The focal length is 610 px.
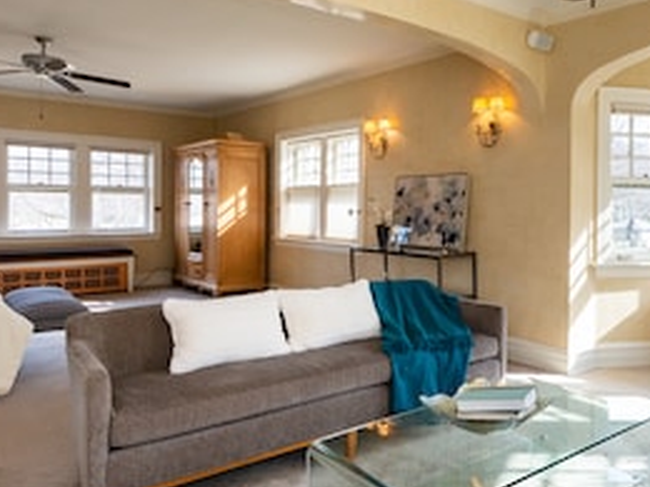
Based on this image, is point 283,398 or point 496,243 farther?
point 496,243

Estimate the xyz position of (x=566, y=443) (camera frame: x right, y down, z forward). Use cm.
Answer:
(93, 76, 224)

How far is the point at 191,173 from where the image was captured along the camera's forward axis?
863cm

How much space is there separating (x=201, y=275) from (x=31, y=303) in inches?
106

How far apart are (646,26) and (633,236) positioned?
1.65 meters

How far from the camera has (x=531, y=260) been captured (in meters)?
4.56

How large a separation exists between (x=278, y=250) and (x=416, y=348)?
4.73 meters

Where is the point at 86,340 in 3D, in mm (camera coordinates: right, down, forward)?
(-1017, 422, 3081)

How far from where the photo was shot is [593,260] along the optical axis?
4306 mm

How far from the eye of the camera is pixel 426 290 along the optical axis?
12.7 ft

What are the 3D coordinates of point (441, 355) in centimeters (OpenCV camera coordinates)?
(67, 62, 338)

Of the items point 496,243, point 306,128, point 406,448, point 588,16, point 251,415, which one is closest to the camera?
point 406,448

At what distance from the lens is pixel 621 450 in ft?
7.98

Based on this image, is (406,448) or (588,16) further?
(588,16)

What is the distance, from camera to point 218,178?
7851mm

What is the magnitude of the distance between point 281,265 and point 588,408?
18.4 feet

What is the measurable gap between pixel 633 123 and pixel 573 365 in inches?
75.4

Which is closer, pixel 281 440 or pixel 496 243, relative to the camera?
pixel 281 440

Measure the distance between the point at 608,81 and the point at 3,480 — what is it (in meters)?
4.32

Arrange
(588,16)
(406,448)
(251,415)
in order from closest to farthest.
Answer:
1. (406,448)
2. (251,415)
3. (588,16)

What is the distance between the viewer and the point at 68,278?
8.45m

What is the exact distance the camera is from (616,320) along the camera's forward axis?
4393 mm

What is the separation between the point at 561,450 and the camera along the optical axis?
2.18 meters
